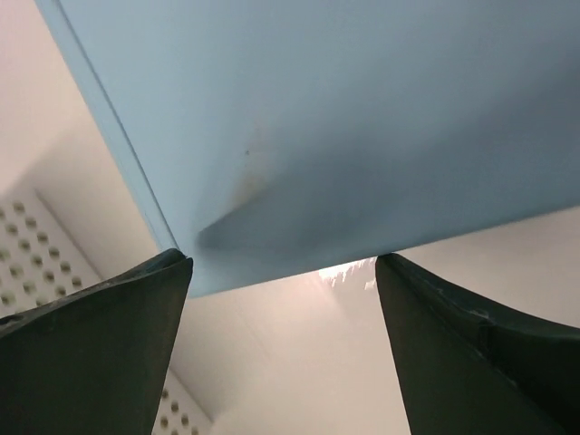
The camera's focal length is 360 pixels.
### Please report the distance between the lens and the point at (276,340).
27.0 centimeters.

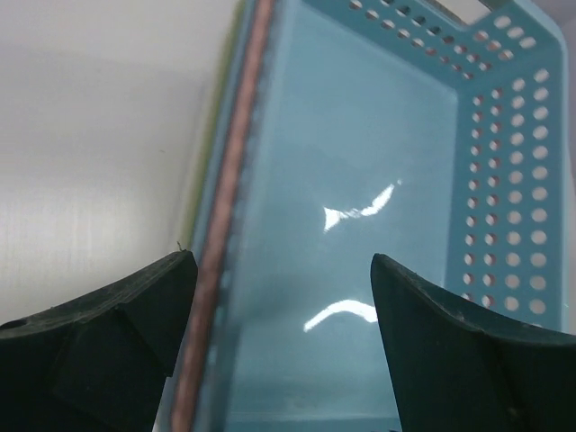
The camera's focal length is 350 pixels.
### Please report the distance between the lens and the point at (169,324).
12.0 centimeters.

